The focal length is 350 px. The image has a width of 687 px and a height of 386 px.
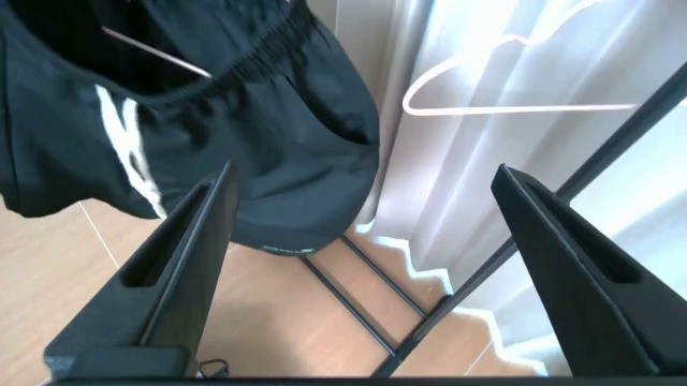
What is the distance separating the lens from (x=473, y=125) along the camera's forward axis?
726mm

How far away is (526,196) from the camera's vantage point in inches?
5.11

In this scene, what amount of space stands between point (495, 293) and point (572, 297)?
1070 millimetres

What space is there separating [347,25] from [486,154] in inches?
17.46

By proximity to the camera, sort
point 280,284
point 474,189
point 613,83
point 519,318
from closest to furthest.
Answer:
1. point 613,83
2. point 474,189
3. point 519,318
4. point 280,284

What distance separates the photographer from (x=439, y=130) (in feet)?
2.758

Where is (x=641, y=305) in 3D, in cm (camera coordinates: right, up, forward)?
(7.9, -2.9, 8.8)

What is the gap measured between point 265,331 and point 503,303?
779 millimetres

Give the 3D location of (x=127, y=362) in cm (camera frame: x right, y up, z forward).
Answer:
(-4.7, -3.8, 7.6)

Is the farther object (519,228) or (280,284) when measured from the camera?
(280,284)

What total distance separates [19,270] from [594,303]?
1584 mm

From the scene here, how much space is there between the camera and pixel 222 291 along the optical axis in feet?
3.963

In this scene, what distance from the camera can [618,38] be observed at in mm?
472

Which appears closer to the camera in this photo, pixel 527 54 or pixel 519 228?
pixel 519 228

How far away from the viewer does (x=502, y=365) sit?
3.692 ft

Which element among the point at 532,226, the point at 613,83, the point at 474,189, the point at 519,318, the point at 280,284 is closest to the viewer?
the point at 532,226

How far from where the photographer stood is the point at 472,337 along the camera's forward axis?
1171 millimetres

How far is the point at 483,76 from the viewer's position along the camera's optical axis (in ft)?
2.193

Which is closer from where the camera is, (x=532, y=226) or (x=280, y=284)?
(x=532, y=226)

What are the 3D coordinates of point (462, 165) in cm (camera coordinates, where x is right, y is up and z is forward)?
(28.3, 6.0, 79.3)

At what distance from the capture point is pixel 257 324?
3.792 feet

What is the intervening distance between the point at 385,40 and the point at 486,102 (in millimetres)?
322

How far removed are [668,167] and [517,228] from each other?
23.19 inches
